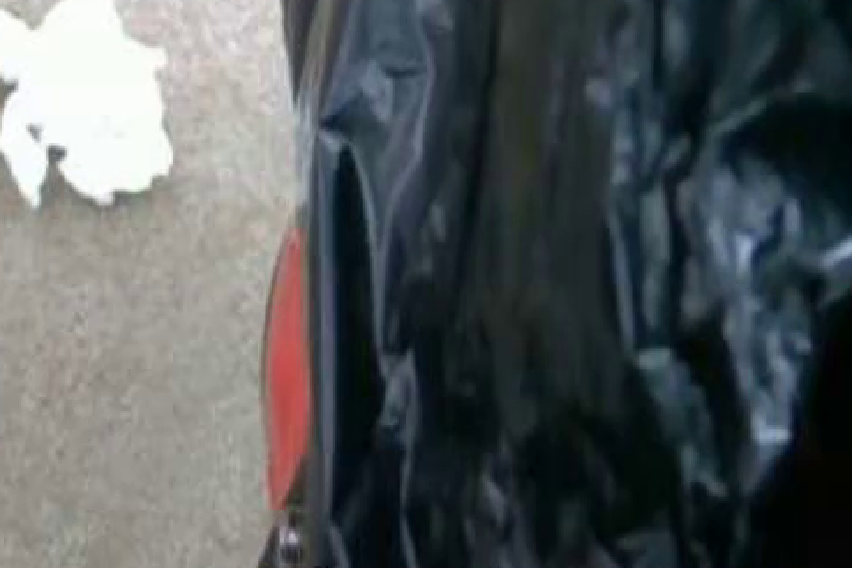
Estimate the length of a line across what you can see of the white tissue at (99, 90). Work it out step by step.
Real size ≈ 7.1 cm
Opposite edges: (1, 120), (156, 74)
Size in pixels = √((156 - 1)² + (120 - 74)²) = 162 px
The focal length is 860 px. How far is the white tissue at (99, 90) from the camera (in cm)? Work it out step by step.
Distance from the camera = focal length × real size / size in pixels = 860 × 7.1 / 162 = 37.7 cm
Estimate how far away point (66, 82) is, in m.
0.389
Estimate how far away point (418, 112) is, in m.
0.103
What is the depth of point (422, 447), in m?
0.105
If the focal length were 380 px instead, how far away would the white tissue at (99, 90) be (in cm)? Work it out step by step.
Distance from the camera = focal length × real size / size in pixels = 380 × 7.1 / 162 = 16.7 cm
